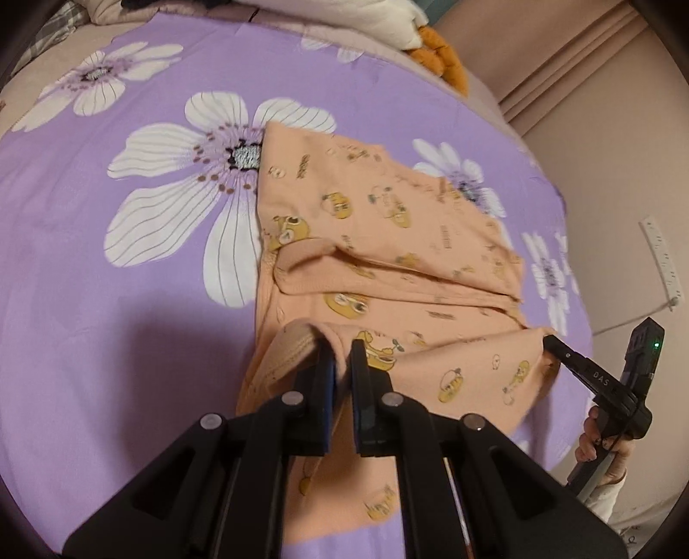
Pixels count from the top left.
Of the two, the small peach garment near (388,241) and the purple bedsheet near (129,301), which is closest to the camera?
purple bedsheet

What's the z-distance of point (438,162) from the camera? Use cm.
37.3

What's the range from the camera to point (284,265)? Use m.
0.157

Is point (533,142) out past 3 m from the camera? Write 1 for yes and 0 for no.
0

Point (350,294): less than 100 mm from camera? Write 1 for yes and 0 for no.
0

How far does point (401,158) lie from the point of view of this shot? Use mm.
318

